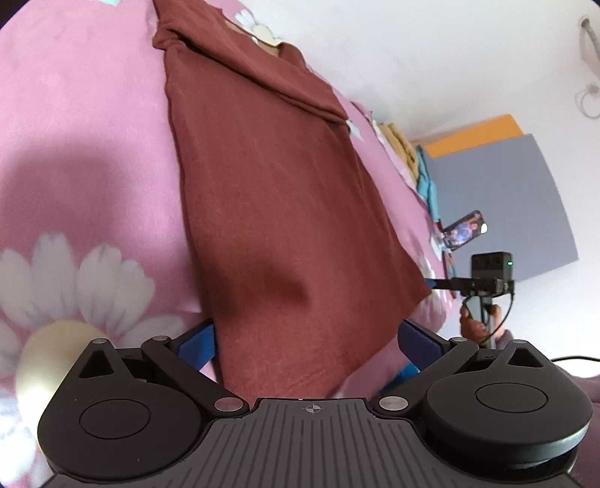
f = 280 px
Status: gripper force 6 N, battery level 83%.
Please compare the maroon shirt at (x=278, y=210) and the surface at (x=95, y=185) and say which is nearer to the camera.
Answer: The surface at (x=95, y=185).
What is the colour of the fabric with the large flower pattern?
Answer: Pink and white.
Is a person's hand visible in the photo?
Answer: Yes, on the right.
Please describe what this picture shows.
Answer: A reddish-brown garment lies spread out on a pink floral-patterned surface, with a black gripper in the foreground and another hand-held device at the right.
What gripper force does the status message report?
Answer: The reported gripper force is 6 N.
